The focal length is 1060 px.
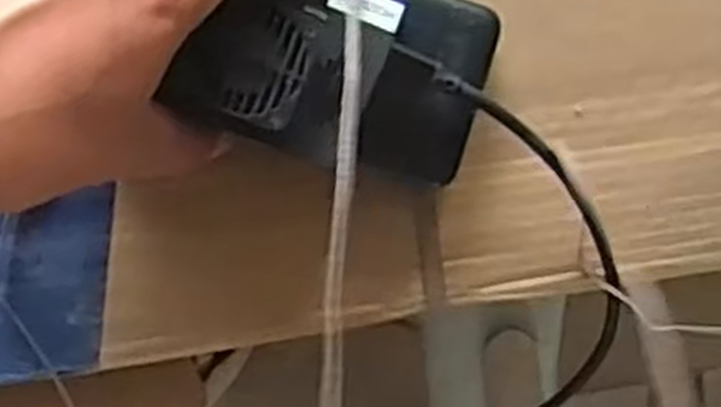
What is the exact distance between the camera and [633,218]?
1.477 ft

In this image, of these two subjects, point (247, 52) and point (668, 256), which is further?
point (668, 256)

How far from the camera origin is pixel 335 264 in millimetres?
340

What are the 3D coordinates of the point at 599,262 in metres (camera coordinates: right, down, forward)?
(0.100, 0.025, 0.444)

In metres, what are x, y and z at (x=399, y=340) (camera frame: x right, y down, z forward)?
(0.020, 0.072, 0.555)

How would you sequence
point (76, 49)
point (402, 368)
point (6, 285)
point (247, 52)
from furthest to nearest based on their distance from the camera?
point (402, 368) > point (6, 285) > point (247, 52) > point (76, 49)

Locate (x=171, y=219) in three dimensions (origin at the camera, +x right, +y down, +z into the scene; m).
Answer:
(-0.077, 0.007, 0.431)

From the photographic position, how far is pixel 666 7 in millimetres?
440

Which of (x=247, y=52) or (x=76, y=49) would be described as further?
(x=247, y=52)

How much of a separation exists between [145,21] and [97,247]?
0.144 metres

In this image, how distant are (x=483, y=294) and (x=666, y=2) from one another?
0.468 ft

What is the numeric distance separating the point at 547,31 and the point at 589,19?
1.8cm

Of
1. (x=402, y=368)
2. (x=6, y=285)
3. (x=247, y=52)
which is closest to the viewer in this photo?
(x=247, y=52)

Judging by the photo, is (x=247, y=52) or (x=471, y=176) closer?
(x=247, y=52)

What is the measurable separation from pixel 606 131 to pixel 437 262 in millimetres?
89

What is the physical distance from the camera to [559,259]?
447 mm

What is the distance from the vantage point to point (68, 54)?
0.300m

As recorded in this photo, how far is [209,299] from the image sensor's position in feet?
1.429

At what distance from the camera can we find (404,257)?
444 millimetres

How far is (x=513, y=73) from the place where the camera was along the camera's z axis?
0.437m

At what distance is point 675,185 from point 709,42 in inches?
2.42

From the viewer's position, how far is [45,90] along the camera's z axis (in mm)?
297

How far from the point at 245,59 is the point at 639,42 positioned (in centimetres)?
17.7
